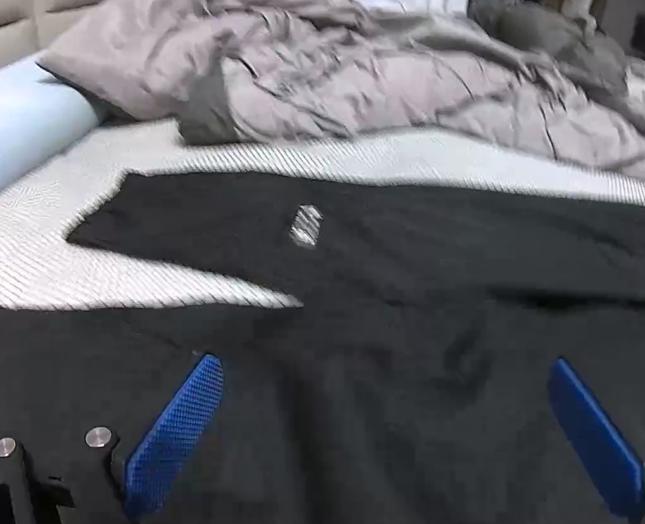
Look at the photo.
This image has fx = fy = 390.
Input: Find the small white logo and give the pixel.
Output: [306, 225]
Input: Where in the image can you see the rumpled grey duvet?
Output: [395, 84]
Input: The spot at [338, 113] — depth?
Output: Approximately 678 millimetres
